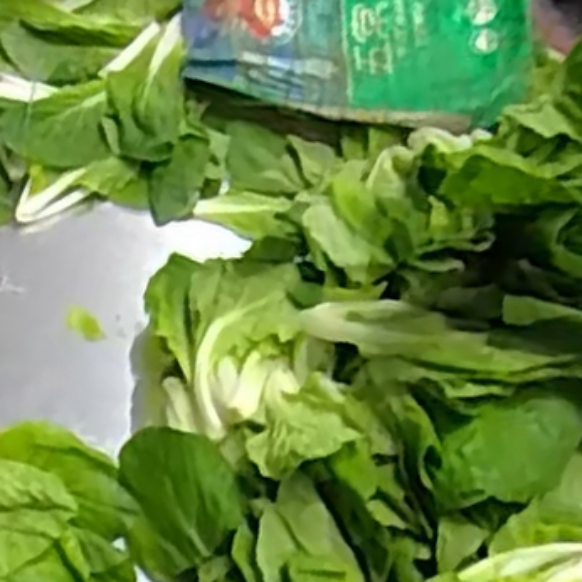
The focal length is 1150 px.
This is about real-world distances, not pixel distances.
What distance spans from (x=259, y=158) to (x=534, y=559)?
42.6 centimetres

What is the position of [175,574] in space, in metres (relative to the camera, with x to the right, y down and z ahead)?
(-0.060, 0.148, 0.595)

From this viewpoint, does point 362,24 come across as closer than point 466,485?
No

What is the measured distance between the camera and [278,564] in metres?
0.54

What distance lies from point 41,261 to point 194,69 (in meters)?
0.22

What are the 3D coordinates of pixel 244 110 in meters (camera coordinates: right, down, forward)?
(-0.037, -0.143, 0.908)

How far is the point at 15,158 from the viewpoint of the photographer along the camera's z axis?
2.676ft

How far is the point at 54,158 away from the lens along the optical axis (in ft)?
2.79

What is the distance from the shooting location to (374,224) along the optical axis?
71.3 cm

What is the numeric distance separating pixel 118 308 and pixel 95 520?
17.8cm

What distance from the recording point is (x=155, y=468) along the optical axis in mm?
580

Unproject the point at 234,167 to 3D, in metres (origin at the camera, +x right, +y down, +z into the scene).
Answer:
(-0.043, -0.093, 0.867)

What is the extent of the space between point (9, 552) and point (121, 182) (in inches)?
13.01

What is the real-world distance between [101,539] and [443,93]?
48.7 centimetres

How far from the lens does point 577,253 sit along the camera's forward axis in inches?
21.66

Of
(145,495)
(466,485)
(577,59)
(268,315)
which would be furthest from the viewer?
(577,59)

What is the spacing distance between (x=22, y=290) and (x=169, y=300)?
0.10 m

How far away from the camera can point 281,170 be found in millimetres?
866

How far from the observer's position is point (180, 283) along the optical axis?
751 mm

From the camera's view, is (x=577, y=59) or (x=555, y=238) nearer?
(x=555, y=238)

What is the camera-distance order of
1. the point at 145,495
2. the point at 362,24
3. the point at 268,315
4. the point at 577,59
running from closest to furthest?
1. the point at 145,495
2. the point at 268,315
3. the point at 577,59
4. the point at 362,24

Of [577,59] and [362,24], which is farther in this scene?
[362,24]

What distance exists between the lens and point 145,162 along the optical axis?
2.767 feet
